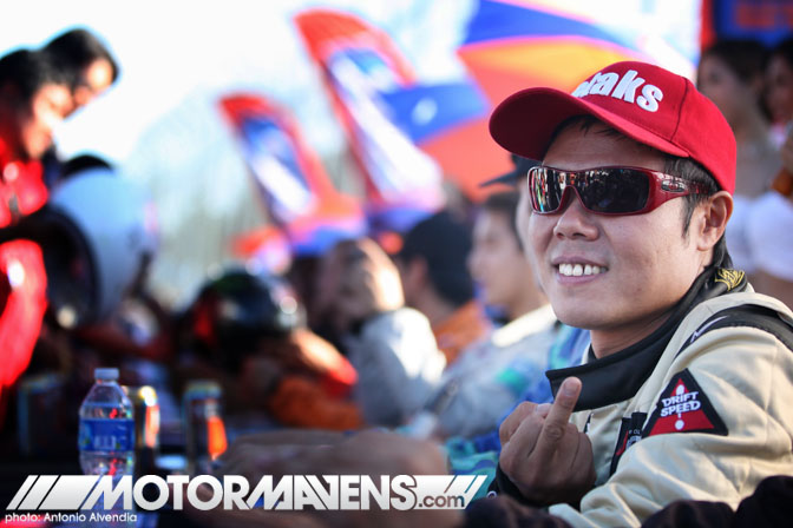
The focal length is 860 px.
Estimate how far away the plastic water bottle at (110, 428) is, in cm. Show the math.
Edges: (106, 368), (106, 474)
True size ≈ 24.6 cm
Apparent size = 474 − 368 = 106 px
Distance from the camera = focal length × true size / apparent size = 860 × 24.6 / 106 = 199.6 cm
